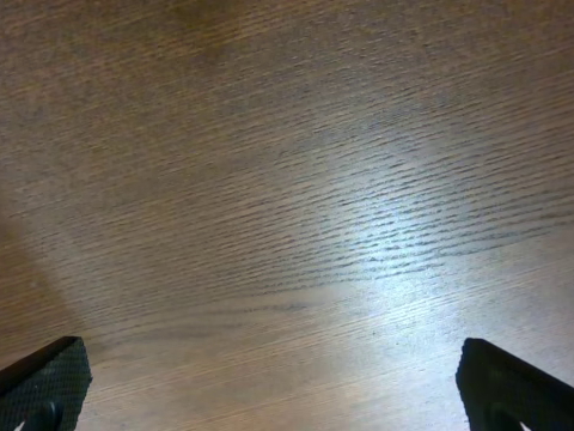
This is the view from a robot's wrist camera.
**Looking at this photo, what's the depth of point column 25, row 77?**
0.131 meters

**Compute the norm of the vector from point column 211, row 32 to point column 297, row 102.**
0.040 meters

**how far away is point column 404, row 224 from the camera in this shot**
0.191 meters

